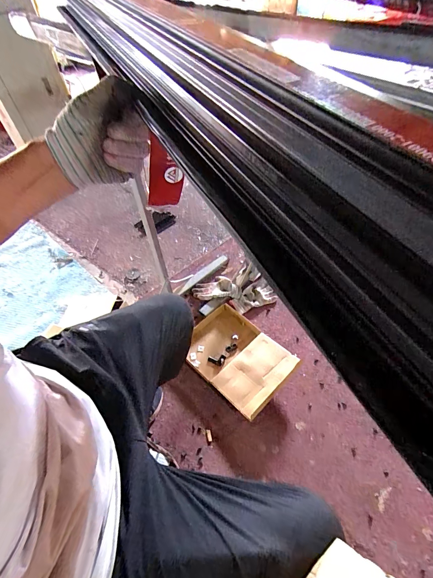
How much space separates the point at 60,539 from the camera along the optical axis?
29.8 centimetres

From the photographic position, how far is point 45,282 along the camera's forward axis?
1.405 m

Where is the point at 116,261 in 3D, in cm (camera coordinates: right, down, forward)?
(-46.6, -12.9, 145.3)

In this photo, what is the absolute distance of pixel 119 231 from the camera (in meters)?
1.583

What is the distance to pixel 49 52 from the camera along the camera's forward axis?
1.648 metres

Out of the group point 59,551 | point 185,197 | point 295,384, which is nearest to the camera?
point 59,551

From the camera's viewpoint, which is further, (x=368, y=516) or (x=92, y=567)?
(x=368, y=516)

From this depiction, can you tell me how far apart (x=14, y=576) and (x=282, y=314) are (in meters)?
1.021

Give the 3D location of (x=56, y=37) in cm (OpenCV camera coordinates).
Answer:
(-36.4, -57.2, 71.1)

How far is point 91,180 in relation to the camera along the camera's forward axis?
0.394 metres

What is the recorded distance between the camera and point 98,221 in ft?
5.540

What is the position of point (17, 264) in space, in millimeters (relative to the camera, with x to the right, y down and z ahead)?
(-963, -116, 1506)

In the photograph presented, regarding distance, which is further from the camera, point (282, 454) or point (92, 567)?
point (282, 454)

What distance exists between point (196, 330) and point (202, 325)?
2.9cm

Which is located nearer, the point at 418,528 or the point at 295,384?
the point at 418,528

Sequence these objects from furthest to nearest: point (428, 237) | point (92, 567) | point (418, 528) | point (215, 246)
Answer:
point (215, 246), point (418, 528), point (92, 567), point (428, 237)

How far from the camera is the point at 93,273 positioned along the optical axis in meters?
1.428

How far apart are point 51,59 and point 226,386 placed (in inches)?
75.13

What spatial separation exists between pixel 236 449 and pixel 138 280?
78.3cm

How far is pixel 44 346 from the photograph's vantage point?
0.495 metres

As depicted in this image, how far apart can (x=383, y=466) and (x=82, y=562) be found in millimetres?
821

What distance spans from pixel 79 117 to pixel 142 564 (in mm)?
499

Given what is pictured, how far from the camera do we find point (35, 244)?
1601 mm
